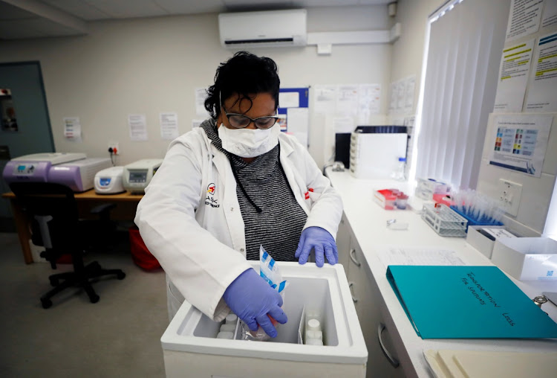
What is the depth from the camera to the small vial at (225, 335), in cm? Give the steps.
Edge pixels: (217, 334), (234, 335)
Real span parallel to the image plane ≈ 3.9 cm
Span in the image = √((234 − 217)² + (335 − 334)²) = 17 px
Focal length ≈ 260 px
Depth = focal length × real span ÷ span in the image = 260 × 3.9 ÷ 17 = 59.6 cm
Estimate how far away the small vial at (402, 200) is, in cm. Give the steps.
Edge pixels: (403, 192), (400, 209)
Real span parallel to the image plane ≈ 10.0 cm
Span in the image = √((403 − 400)² + (209 − 192)²) = 17 px
Depth = focal length × real span ÷ span in the image = 260 × 10.0 ÷ 17 = 152.9 cm
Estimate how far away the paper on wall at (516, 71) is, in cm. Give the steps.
Edge pixels: (519, 43), (506, 112)
Real span parallel to the image plane ≈ 27.9 cm
Span in the image = √((519 − 506)² + (112 − 43)²) = 70 px
Depth = focal length × real span ÷ span in the image = 260 × 27.9 ÷ 70 = 103.6 cm
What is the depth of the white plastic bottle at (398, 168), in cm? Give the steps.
Edge pixels: (399, 157), (398, 180)
Real span parallel to the image plane ≈ 19.3 cm
Span in the image = √((399 − 398)² + (180 − 157)²) = 23 px
Depth = focal length × real span ÷ span in the image = 260 × 19.3 ÷ 23 = 218.2 cm
